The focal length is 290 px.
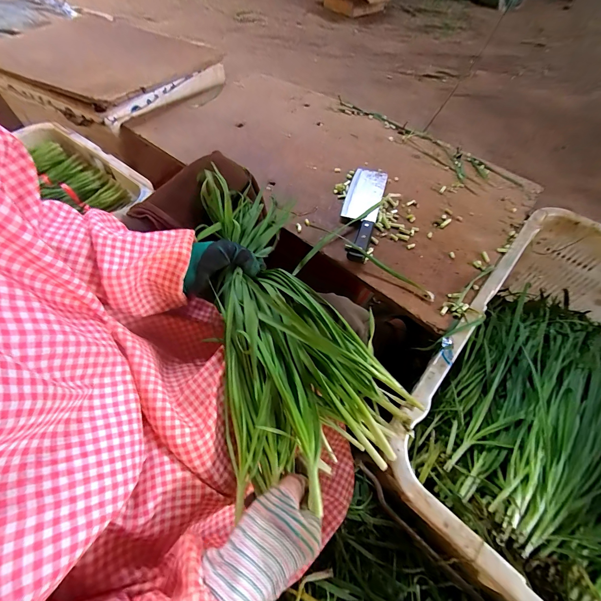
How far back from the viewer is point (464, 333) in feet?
1.488

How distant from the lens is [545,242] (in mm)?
682

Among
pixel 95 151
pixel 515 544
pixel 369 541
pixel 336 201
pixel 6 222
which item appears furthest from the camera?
pixel 95 151

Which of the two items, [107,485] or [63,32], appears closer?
[107,485]

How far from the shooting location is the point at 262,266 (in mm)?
415

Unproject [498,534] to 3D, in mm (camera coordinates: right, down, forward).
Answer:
(261, 308, 389)

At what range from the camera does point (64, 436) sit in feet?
0.712

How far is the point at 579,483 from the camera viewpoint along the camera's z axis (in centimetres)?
43.8

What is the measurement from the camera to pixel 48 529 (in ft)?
0.593

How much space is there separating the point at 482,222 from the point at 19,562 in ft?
2.464

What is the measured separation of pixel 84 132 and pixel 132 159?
134 millimetres

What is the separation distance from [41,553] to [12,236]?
0.681 ft

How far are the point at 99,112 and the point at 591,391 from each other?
118.6 centimetres

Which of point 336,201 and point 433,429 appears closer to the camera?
point 433,429

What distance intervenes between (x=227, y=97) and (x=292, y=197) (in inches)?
18.77

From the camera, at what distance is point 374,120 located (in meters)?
0.789

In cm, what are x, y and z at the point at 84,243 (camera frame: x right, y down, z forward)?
(-24.7, -6.5, 33.6)

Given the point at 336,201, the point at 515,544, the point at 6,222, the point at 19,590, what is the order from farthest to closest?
the point at 336,201 > the point at 515,544 > the point at 6,222 > the point at 19,590

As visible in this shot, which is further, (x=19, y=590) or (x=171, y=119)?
(x=171, y=119)

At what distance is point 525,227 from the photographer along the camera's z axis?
1.973ft

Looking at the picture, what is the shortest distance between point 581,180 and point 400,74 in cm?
126.6

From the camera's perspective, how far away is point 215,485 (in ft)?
1.023

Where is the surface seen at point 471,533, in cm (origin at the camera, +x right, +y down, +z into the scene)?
(18.5, 25.2, 31.9)
